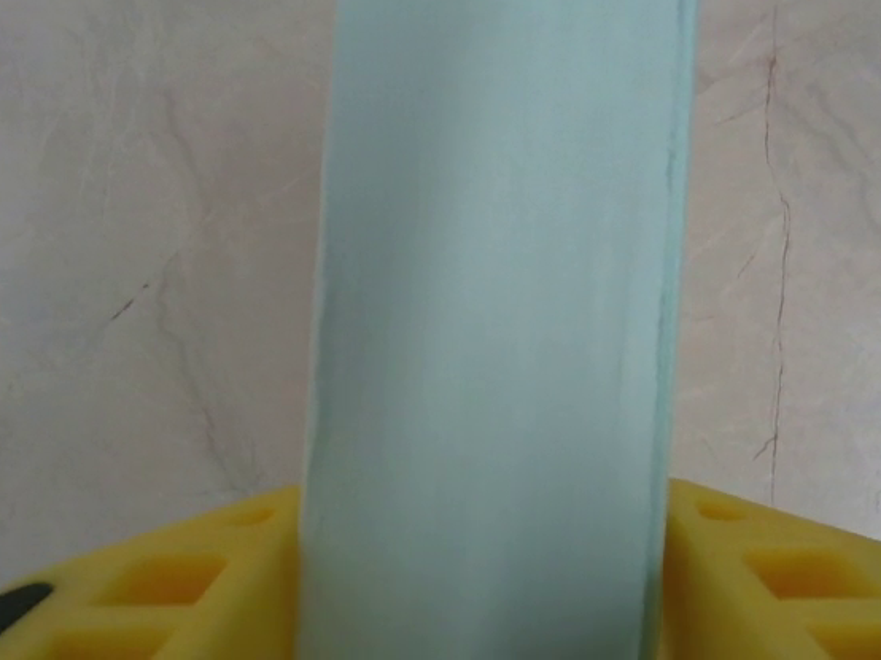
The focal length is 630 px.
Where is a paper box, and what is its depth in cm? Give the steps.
Location: (501, 263)
Edges: (319, 283), (676, 305)
Size in pixels = sqrt((676 - 319)^2 + (305 - 283)^2) = 358 px
True size: about 3.9 cm
Depth = focal length * true size / size in pixels = 630 * 3.9 / 358 = 6.9 cm
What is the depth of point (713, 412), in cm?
16.2
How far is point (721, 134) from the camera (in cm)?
16.2
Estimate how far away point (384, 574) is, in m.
0.069
